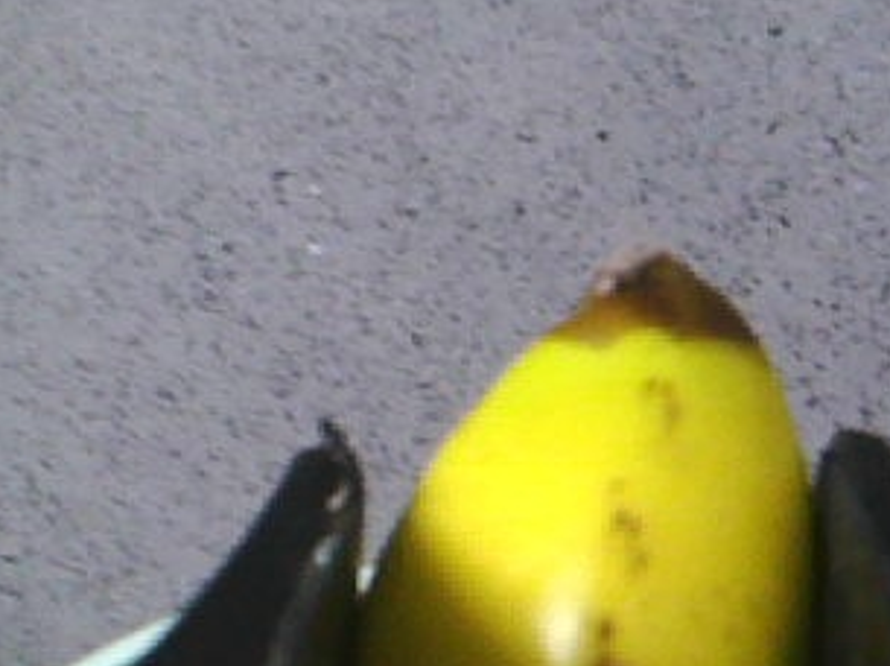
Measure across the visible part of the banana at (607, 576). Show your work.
Physical size ≈ 2.8 cm
Endpoints: (384, 557), (809, 594)
Size in the image = √((809 − 384)² + (594 − 557)²) = 427 px
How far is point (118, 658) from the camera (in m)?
0.196
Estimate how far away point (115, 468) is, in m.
0.339
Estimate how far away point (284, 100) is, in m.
0.395
